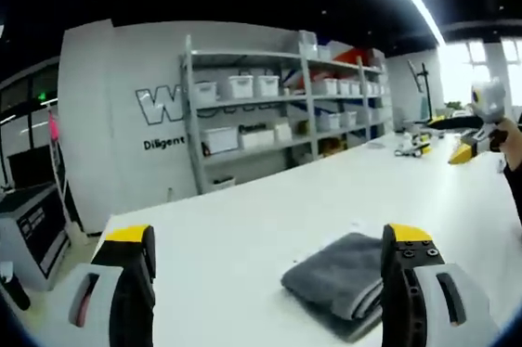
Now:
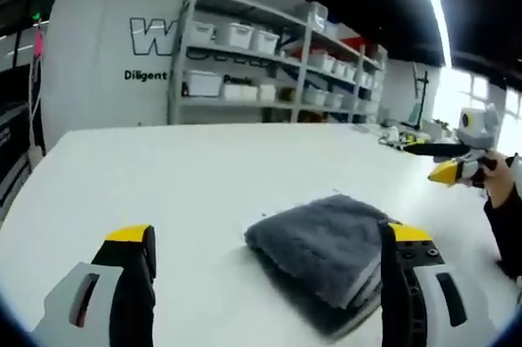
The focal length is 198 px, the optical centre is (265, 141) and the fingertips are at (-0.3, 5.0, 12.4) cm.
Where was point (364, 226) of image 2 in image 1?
[367, 256]
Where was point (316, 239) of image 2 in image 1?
[329, 274]
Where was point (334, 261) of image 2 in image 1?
[340, 288]
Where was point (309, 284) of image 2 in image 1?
[327, 306]
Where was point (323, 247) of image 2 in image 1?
[334, 279]
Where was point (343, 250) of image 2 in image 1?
[348, 279]
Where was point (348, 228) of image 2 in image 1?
[354, 261]
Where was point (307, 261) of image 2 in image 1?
[323, 291]
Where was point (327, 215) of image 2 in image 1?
[338, 254]
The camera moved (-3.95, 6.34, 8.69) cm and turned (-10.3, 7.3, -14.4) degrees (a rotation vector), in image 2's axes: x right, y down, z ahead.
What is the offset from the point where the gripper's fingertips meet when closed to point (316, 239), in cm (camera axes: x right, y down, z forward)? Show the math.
Match in image 1: (329, 274)
Lens distortion: large, but it has little effect on this depth
Without the rotation = (329, 274) rotated by (10.3, -7.3, 14.4) degrees = (271, 233)
Shift in x = 271 - 316 = -45 px
Pixels from centre = 271 - 265 = 6 px
Depth = (focal length * move right - pixels from centre * move ahead) / shift = (198 * (-3.95) - 6 * 8.69) / (-45) = (-782.1 - 52.14) / (-45) = -834.24 / (-45) = 18.5 cm
Right of the camera ~ 5.4 cm
Down from the camera ~ 10.3 cm
From the fingertips = (right, down, depth) - fingertips = (5.4, 10.3, 18.5) - (-0.3, 5.0, 12.4) = (5.7, 5.3, 6.1) cm
Between the fingers? no
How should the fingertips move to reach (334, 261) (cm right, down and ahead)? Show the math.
Match in image 1: (340, 288)
Lens distortion: large, but it has little effect on this depth
Without the rotation = (340, 288) rotated by (10.3, -7.3, 14.4) degrees = (277, 245)
Shift in x = 277 - 334 = -57 px
Pixels from centre = 277 - 265 = 12 px
Depth = (focal length * move right - pixels from centre * move ahead) / shift = (198 * (-3.95) - 12 * 8.69) / (-57) = (-782.1 - 104.28) / (-57) = -886.38 / (-57) = 15.6 cm
Right of the camera ~ 6.6 cm
Down from the camera ~ 11.5 cm
From the fingertips = (right, down, depth) - fingertips = (6.6, 11.5, 15.6) - (-0.3, 5.0, 12.4) = (6.9, 6.5, 3.2) cm
Between the fingers? no
